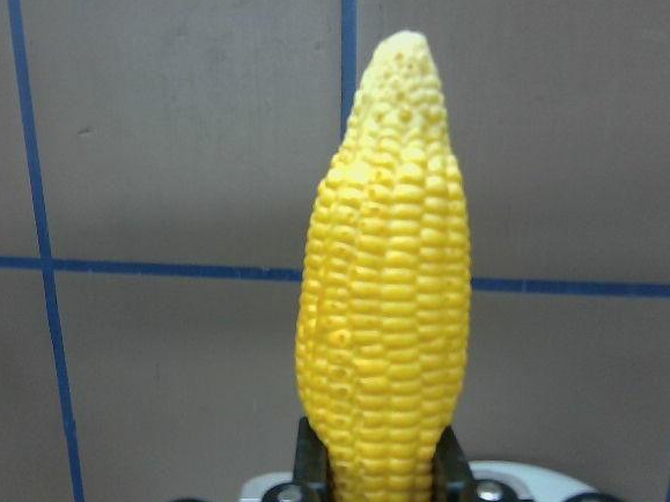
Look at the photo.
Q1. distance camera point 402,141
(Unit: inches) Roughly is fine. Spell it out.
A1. five inches

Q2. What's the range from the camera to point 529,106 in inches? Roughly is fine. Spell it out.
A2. thirteen inches

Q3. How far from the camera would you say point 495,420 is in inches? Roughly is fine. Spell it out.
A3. fifteen inches

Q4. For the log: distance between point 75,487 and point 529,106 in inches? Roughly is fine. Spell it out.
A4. eighteen inches

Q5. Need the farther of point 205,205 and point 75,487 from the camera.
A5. point 75,487

